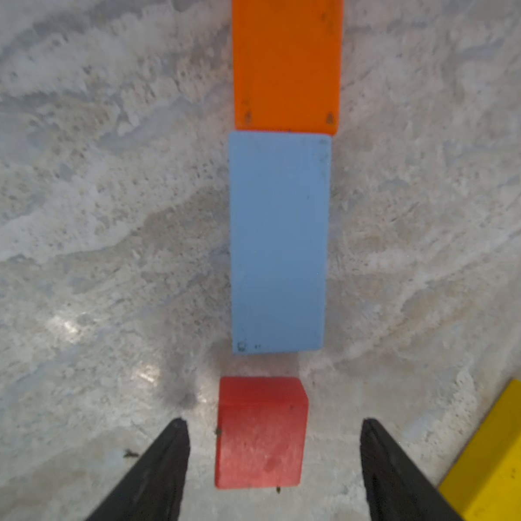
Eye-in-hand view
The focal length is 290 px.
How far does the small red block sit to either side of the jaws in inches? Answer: left 0.2
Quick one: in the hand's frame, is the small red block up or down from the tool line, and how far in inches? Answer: down 0.3
